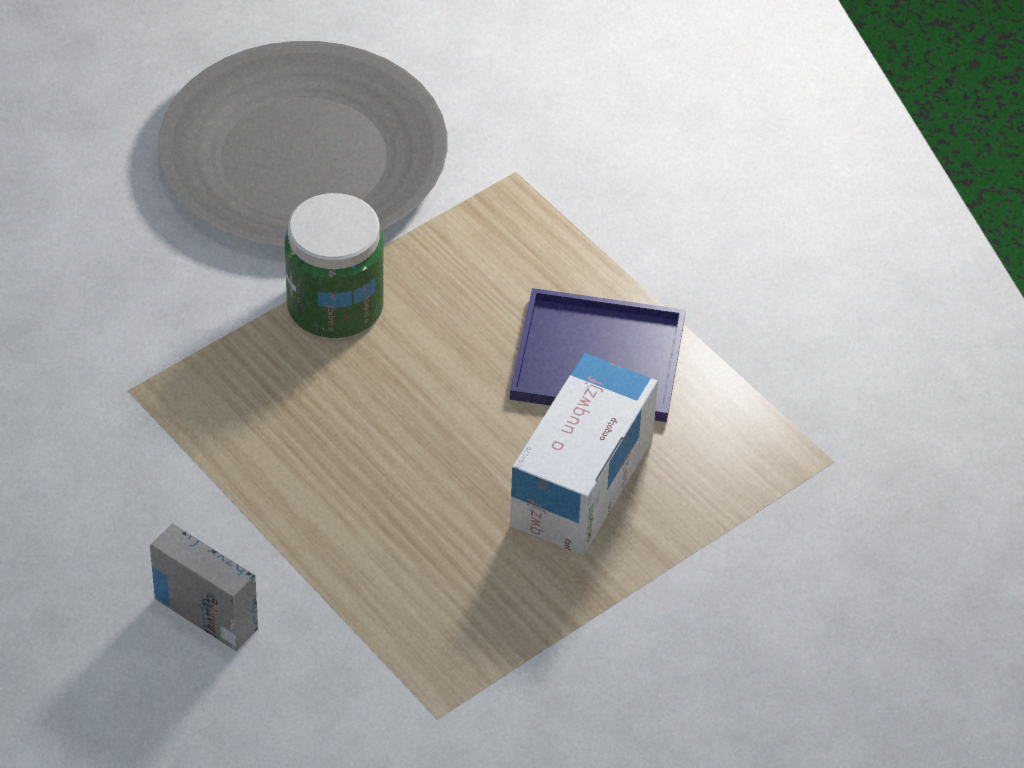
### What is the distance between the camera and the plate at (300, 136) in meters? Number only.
2.87

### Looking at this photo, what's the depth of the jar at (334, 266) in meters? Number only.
2.65

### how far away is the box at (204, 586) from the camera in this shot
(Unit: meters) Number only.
2.47

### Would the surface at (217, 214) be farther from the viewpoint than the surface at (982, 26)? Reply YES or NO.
NO

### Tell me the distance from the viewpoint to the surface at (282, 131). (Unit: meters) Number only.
2.87

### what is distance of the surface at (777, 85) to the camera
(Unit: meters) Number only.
2.93

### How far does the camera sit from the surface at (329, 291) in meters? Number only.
2.67

